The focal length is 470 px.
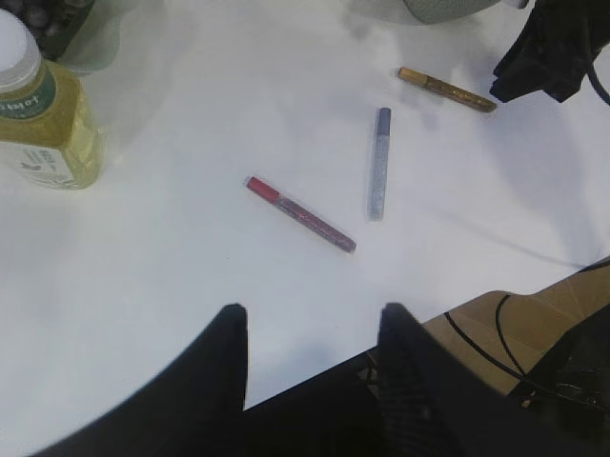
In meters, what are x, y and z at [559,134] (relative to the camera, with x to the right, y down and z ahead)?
(0.326, -0.100, 0.606)

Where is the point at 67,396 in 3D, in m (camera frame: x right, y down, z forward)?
(-0.201, 0.155, 0.397)

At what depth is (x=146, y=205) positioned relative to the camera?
1.458 feet

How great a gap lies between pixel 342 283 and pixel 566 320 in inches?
49.04

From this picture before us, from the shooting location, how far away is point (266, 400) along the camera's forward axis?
1.451ft

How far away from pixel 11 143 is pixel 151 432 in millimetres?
301

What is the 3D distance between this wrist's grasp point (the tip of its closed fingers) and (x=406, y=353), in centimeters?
3.3

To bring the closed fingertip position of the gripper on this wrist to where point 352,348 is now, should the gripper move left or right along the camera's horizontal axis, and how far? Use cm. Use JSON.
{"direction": "right", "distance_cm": 4.5}

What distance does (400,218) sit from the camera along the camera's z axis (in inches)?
20.44

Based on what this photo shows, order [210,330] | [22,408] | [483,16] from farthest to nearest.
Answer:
1. [483,16]
2. [22,408]
3. [210,330]

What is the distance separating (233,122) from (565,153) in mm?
424

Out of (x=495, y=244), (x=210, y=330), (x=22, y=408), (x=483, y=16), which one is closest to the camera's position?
(x=210, y=330)

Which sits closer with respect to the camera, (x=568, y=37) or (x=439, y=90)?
(x=568, y=37)

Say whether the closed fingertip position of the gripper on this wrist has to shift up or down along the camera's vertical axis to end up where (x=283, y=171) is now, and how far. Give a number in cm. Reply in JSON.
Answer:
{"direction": "up", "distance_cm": 7.4}

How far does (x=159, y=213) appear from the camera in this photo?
44.6 centimetres

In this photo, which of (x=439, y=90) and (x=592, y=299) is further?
(x=592, y=299)

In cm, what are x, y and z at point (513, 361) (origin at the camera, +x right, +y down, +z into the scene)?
(59.2, 42.6, 134.9)

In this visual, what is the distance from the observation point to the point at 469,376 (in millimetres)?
84

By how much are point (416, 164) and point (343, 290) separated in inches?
6.74

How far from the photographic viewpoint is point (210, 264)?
451mm

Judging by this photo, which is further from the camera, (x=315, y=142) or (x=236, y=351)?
(x=315, y=142)

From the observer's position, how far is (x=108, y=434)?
66 millimetres

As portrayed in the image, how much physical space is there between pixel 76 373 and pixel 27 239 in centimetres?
12.4

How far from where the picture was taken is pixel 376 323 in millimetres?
488

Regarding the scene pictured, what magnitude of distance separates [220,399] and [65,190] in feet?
1.30

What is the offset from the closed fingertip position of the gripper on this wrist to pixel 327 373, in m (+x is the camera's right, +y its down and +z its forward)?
(0.020, 0.136, 0.367)

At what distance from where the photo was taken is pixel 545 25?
15.67 inches
